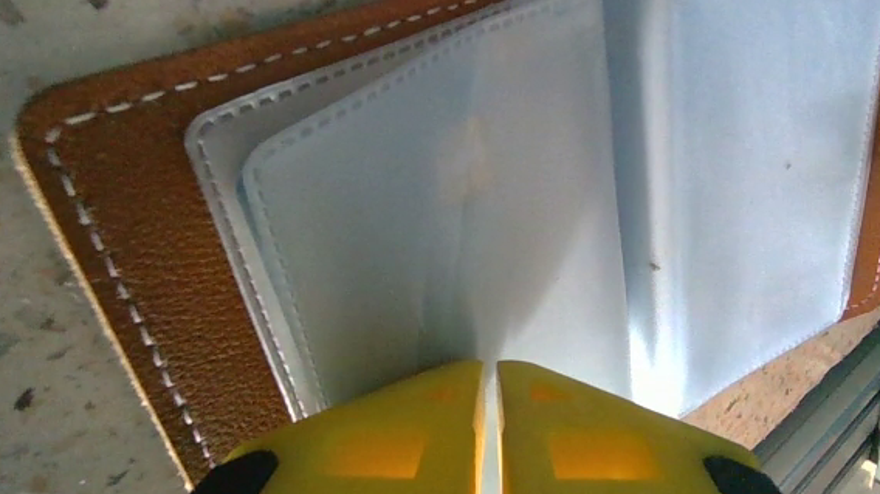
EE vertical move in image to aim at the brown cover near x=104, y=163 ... up
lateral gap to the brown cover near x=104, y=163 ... 39 mm left
